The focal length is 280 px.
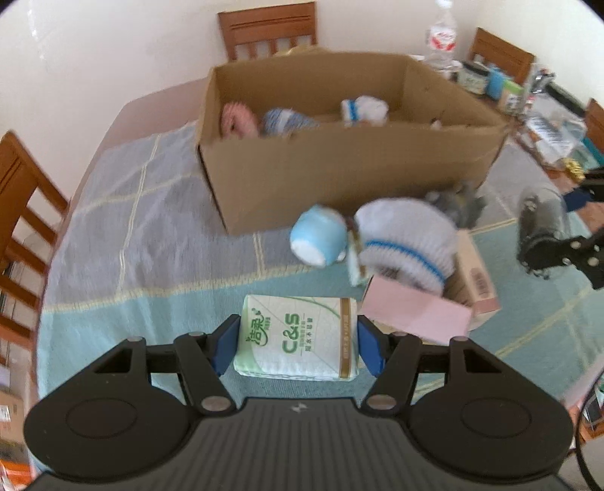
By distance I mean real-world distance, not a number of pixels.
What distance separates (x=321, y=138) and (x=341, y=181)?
4.8cm

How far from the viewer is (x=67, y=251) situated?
0.825 feet

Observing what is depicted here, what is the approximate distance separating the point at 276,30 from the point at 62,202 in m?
0.928

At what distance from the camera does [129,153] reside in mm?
365

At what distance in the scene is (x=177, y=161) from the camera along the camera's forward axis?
13.04 inches

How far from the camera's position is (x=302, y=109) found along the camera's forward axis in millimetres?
371

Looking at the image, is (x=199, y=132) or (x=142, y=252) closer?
(x=199, y=132)

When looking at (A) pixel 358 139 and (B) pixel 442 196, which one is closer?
(A) pixel 358 139

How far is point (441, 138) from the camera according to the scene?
0.643 ft

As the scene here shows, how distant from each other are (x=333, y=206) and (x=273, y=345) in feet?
0.508

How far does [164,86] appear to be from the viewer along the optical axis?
914 millimetres

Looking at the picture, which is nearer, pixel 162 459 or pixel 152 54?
pixel 162 459

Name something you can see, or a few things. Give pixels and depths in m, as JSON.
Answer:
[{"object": "open brown cardboard box", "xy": [340, 181], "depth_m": 0.223}, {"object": "green-and-white tissue pack", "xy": [297, 336], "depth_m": 0.128}]

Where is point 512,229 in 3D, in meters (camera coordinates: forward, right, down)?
(0.256, 0.247, -0.029)

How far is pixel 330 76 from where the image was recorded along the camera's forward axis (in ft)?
1.093

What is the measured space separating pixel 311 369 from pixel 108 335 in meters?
0.192

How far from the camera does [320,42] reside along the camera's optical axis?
93.1cm

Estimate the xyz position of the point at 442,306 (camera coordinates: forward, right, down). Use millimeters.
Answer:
(167, 95, 35)
